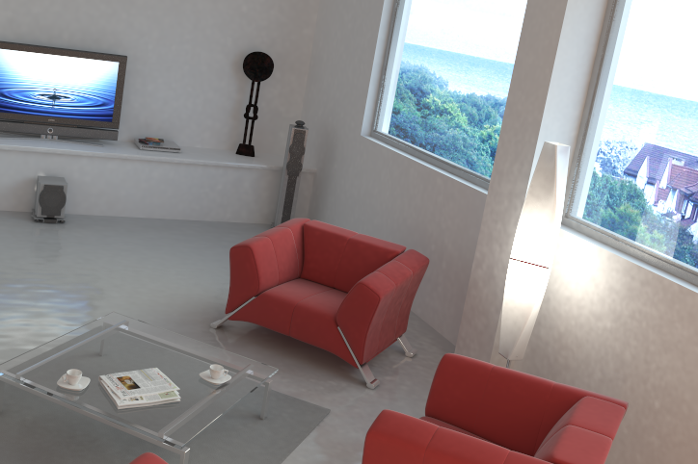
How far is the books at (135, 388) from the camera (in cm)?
444.1
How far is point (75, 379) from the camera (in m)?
4.349
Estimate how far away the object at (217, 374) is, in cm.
468.8
